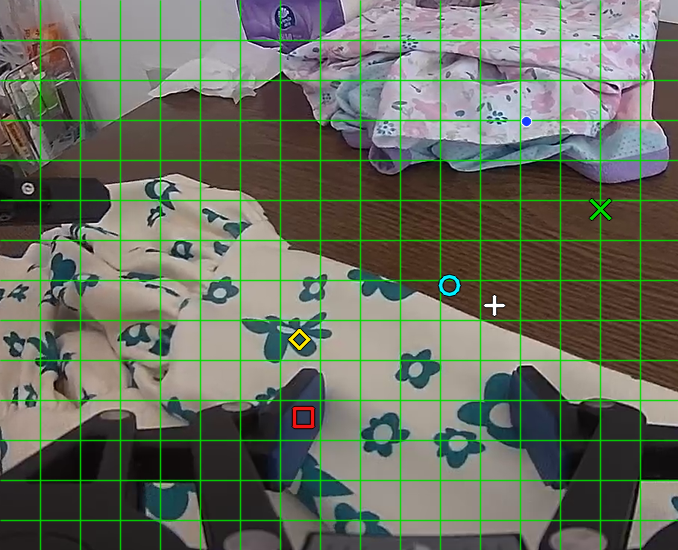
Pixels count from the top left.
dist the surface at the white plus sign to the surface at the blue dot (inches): 4.3
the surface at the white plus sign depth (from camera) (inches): 8.1
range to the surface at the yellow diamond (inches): 7.5
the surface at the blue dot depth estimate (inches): 10.3
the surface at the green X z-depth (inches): 9.2
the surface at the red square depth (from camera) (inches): 4.6
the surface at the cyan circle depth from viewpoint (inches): 8.6
